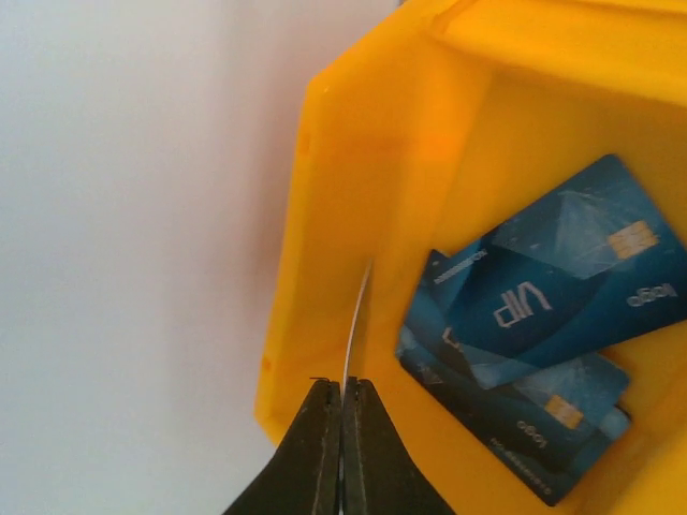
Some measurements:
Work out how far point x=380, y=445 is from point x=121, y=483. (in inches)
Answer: 8.0 inches
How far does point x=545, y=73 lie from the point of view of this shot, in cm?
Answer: 10.6 centimeters
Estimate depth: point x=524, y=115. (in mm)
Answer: 149 millimeters
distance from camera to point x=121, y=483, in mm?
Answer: 207 millimeters
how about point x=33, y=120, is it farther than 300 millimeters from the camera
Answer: no
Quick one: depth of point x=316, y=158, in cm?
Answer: 12.4 centimeters
